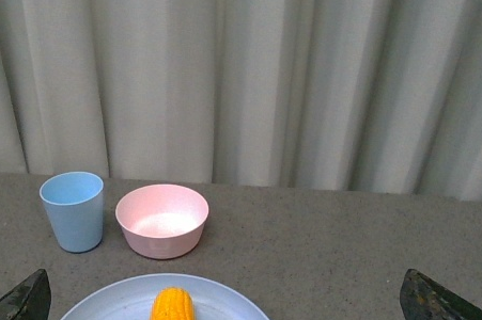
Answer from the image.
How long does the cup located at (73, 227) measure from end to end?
That's around 10.6 cm.
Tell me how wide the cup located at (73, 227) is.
Around 6.7 cm across.
